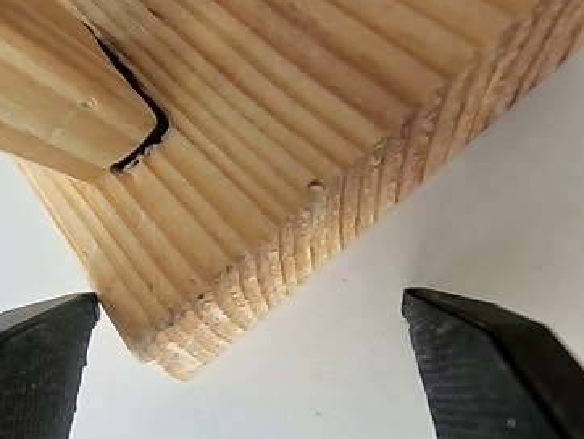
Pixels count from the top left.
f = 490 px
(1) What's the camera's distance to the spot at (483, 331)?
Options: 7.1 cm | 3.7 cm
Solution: 7.1 cm
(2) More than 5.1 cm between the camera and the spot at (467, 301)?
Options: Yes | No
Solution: Yes
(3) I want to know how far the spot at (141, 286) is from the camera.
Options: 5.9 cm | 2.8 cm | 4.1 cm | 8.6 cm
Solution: 8.6 cm
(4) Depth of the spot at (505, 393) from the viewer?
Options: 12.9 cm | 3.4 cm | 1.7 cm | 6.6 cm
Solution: 6.6 cm
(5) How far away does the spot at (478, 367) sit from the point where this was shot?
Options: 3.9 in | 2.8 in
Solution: 2.8 in
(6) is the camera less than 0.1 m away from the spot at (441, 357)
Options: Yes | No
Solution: Yes
